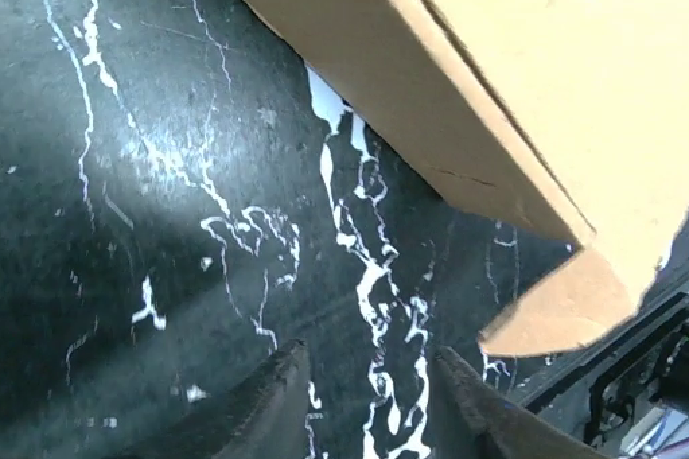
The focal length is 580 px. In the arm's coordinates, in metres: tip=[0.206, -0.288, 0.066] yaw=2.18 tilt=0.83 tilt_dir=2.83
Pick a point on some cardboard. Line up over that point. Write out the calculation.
Cardboard: pixel (551, 77)
Where the gripper would land: (259, 293)
Gap right in the picture ≈ 0.050 m
Gap up in the picture ≈ 0.066 m
Picture right, in the arm's axes = (cos(yaw), sin(yaw)) = (cos(2.18), sin(2.18)) = (-0.572, 0.820)
Picture up, in the arm's axes = (-sin(yaw), cos(yaw)) = (-0.820, -0.572)
Move = gap right * picture right + gap up * picture up = 0.050 * (-0.572, 0.820) + 0.066 * (-0.820, -0.572) = (-0.083, 0.003) m
Goal = tip + move = (0.206, -0.288) + (-0.083, 0.003) = (0.123, -0.285) m
Distance to move = sqrt((-0.083)^2 + 0.003^2) = 0.083 m
Lined up already (within 0.02 m)? 0.083 >= 0.02, so no
